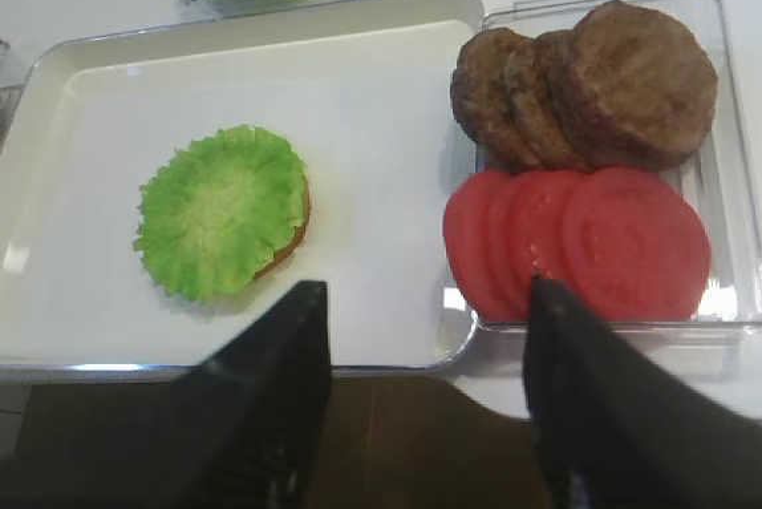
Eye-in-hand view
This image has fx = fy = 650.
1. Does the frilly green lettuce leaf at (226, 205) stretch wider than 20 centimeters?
Nope.
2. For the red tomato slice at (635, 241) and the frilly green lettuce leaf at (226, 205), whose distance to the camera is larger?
frilly green lettuce leaf
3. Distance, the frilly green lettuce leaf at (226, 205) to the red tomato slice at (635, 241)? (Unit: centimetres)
24.7
